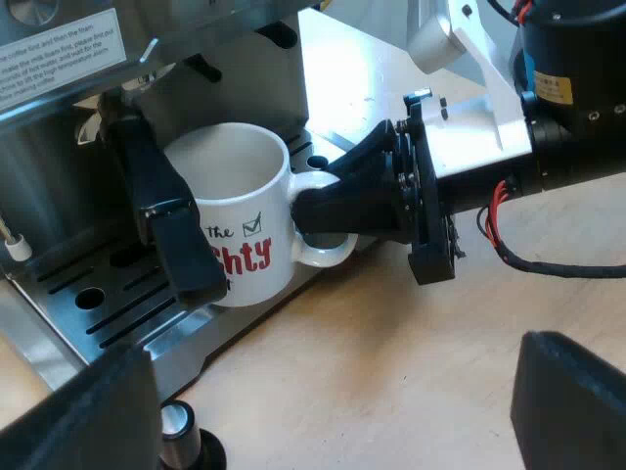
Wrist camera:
distance from the tray located at [108, 304] to the surface at [472, 221]?
(A) 7.4 cm
(B) 32.6 cm
(C) 15.6 cm
(D) 3.6 cm
(B) 32.6 cm
closer one? the surface at [206, 352] / the surface at [510, 223]
(A) the surface at [510, 223]
(B) the surface at [206, 352]
(B) the surface at [206, 352]
camera to the surface at [414, 448] distance pls
(A) 27.3 cm
(B) 56.4 cm
(C) 39.2 cm
(D) 19.0 cm
(C) 39.2 cm
How far into the scene is the tray located at [108, 304], counting from the camera?
(A) 40.0 cm
(B) 22.3 cm
(A) 40.0 cm
What margin of depth does the surface at [472, 221] have over the surface at [486, 75]?
(A) 11.9 cm
(B) 5.6 cm
(C) 25.2 cm
(C) 25.2 cm
Would you say the surface at [81, 113] sits under 57 cm away from the camera?
(A) No
(B) Yes
(B) Yes
Checking: how far is the surface at [414, 448] from the surface at [236, 66]?
(A) 7.9 cm
(B) 4.0 cm
(C) 30.8 cm
(D) 15.6 cm
(C) 30.8 cm
What is the depth value of the surface at [236, 66]?
(A) 24.9 cm
(B) 46.0 cm
(B) 46.0 cm
